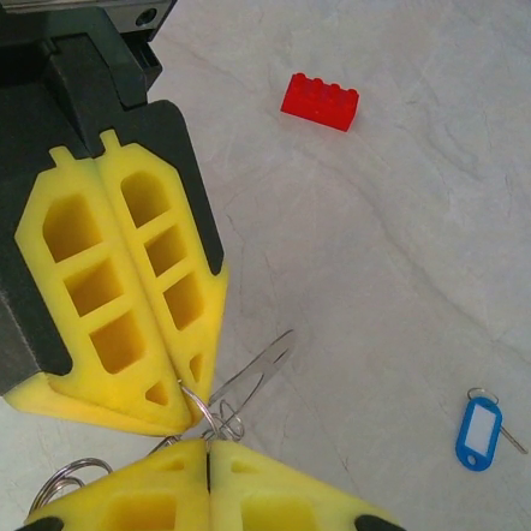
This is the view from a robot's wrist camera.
**Question:** If a robot used the red block at pixel 321,101's position as its estimate of where the blue key at pixel 477,433 is, which way would that estimate be off in the image, right or left?
1) left 2) right
**Answer:** 1) left

**Question:** If a scanner read this picture from top to bottom, which of the red block at pixel 321,101 or the blue key at pixel 477,433 would get scanned last?
1) the blue key 2) the red block
**Answer:** 1) the blue key

**Question:** From the wrist camera's view, on which side of the gripper, right or left, could another object sit while sharing the red block at pixel 321,101's side?
1) right 2) left
**Answer:** 1) right

**Question:** Scanning the photo bottom row first and moving up, which gets encountered earlier, the blue key at pixel 477,433 or the red block at pixel 321,101?
1) the blue key 2) the red block
**Answer:** 1) the blue key

**Question:** To slide the blue key at pixel 477,433 toward the centre of the photo, which side of it should I push, left or right?
1) right 2) left
**Answer:** 1) right

